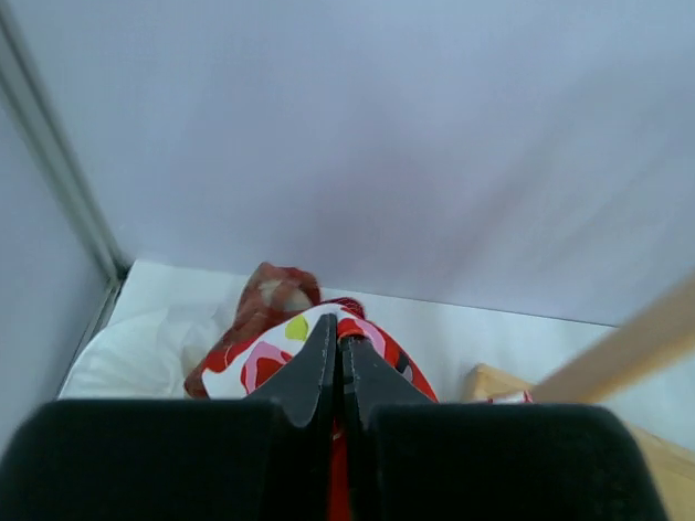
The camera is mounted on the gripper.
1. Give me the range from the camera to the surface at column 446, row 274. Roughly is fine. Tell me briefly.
The depth of the surface at column 446, row 274 is 67 cm.
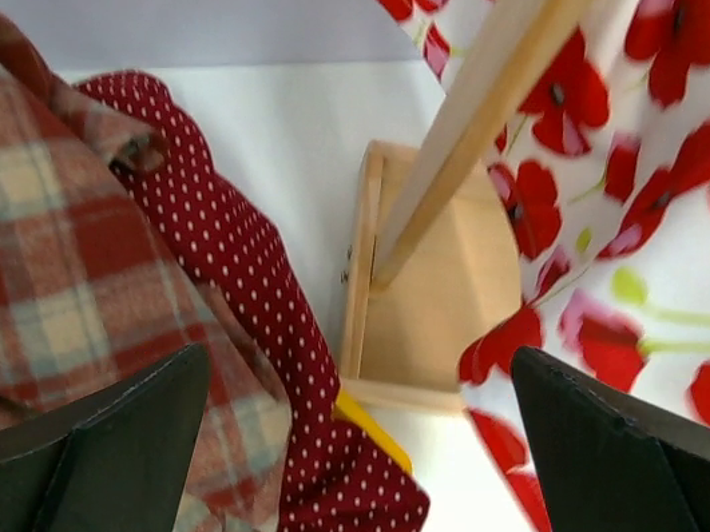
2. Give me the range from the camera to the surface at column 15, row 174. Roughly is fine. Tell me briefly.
The depth of the surface at column 15, row 174 is 31 cm.
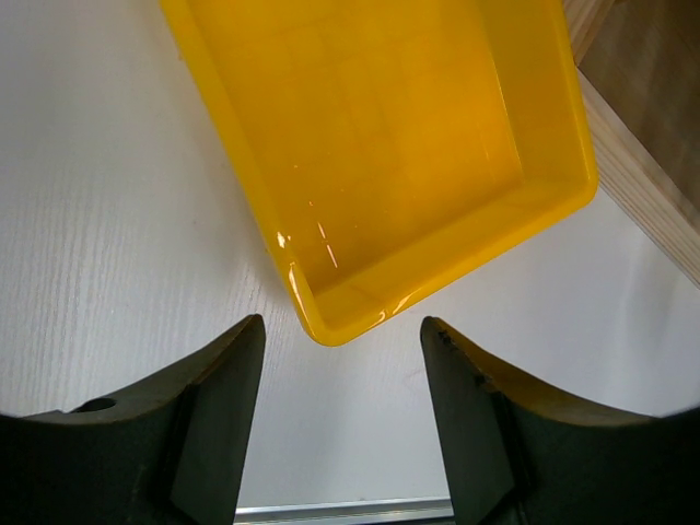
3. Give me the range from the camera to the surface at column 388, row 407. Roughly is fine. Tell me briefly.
The depth of the surface at column 388, row 407 is 34 cm.
